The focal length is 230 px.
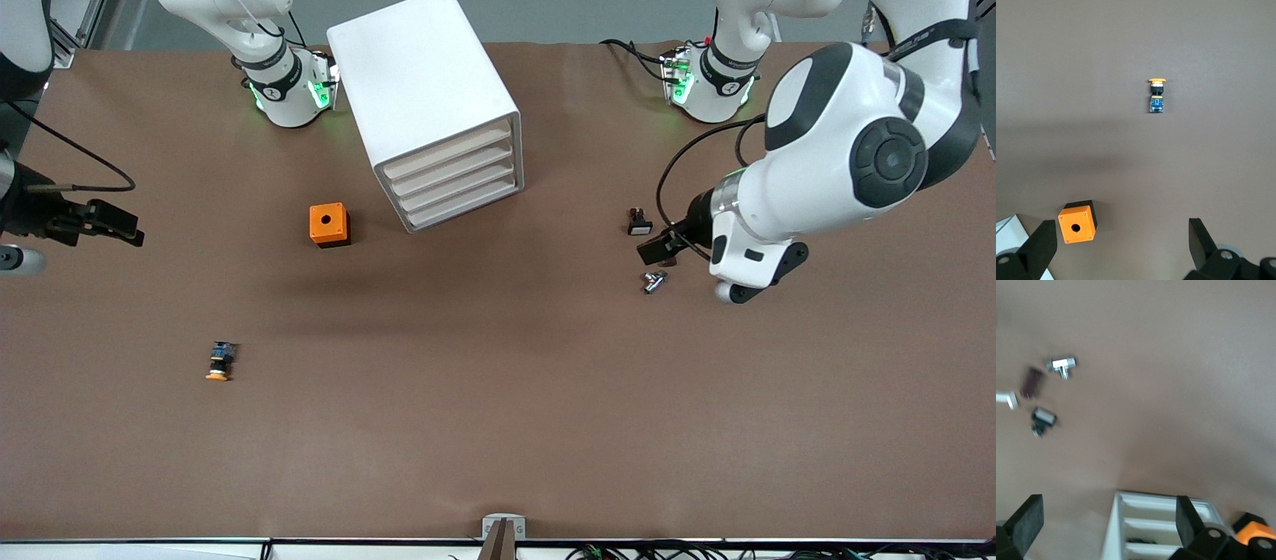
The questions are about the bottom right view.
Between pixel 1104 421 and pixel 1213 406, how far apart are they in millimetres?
253

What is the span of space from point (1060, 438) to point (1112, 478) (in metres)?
0.179

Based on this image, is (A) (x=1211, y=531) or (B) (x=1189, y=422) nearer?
(A) (x=1211, y=531)

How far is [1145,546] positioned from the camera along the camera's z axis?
0.506 m

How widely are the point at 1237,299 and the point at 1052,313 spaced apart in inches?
13.49

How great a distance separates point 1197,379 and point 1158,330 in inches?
5.24

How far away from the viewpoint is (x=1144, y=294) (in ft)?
1.348

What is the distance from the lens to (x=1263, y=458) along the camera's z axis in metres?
0.614

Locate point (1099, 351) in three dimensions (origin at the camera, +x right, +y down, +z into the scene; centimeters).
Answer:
(-7.4, -13.9, 45.2)

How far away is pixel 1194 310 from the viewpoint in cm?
43.1

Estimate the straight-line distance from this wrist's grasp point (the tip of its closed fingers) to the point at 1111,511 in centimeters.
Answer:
55.4

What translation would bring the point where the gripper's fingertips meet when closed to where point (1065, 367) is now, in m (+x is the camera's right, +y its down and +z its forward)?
(-0.123, -0.168, 0.283)

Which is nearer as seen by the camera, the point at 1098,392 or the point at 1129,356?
the point at 1129,356

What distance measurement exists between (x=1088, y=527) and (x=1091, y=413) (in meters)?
0.399

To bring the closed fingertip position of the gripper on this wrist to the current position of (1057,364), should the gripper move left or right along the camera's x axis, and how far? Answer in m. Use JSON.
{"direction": "left", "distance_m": 0.136}

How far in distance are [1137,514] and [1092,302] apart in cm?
54.5

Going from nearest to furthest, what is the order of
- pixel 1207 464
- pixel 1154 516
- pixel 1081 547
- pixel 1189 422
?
1. pixel 1189 422
2. pixel 1207 464
3. pixel 1154 516
4. pixel 1081 547

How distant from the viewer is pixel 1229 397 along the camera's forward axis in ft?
1.711

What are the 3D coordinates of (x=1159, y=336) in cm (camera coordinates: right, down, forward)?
(4.6, -16.3, 44.8)

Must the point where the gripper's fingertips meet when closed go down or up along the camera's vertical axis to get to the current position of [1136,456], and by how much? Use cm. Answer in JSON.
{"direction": "down", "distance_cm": 3.0}

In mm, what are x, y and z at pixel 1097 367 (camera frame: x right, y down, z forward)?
(-80, -108, 467)

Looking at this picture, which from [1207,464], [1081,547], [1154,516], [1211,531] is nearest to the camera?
[1211,531]

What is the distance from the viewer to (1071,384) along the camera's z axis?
0.480 m

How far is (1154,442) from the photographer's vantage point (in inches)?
22.30

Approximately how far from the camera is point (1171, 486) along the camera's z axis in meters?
0.640

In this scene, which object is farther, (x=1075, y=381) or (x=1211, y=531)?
(x=1075, y=381)

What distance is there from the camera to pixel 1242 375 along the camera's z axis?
1.638ft
